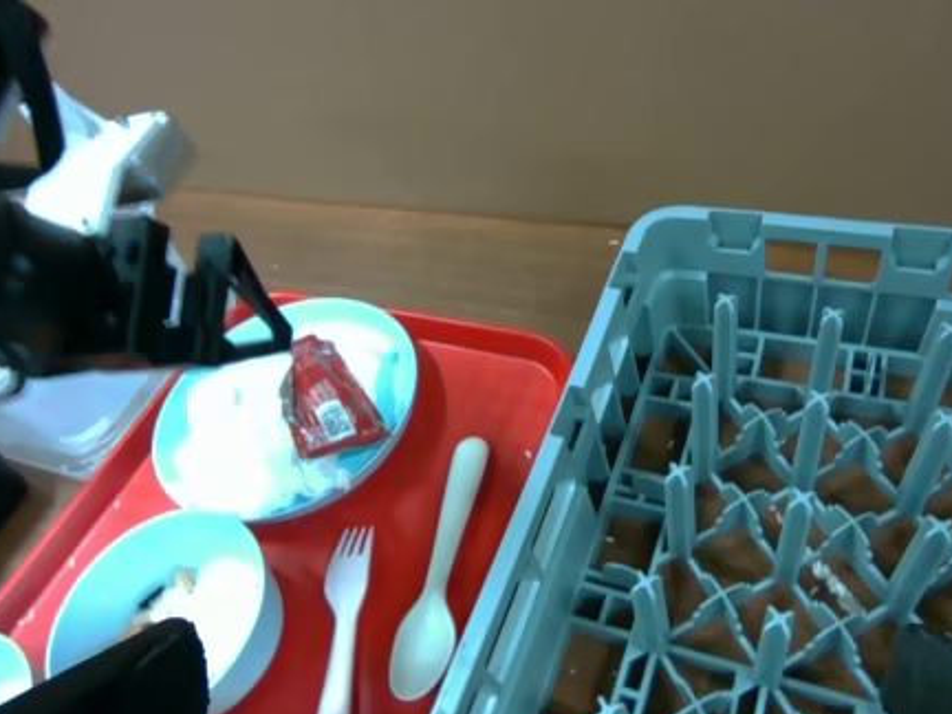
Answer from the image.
Q: Relative to the red tray at pixel (492,366), is the gripper on the right or the left in this photo?
A: Right.
Q: are the fingers sitting to the left of the fork at pixel (344,585)? Return a boolean.
A: False
Q: The red tray at pixel (492,366) stays where it is. Does the fork at pixel (344,585) need to move up or down in the image to get there?
A: Up.
